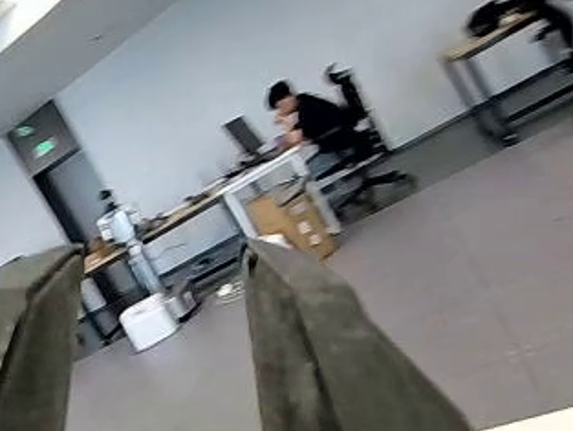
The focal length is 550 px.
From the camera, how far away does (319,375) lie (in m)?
0.064

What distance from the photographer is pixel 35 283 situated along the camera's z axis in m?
0.072

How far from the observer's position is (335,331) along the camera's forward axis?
69 mm

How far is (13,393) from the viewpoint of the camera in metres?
0.059

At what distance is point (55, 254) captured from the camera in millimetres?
84

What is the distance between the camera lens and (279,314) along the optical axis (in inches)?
3.01

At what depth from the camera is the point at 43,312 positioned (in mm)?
70
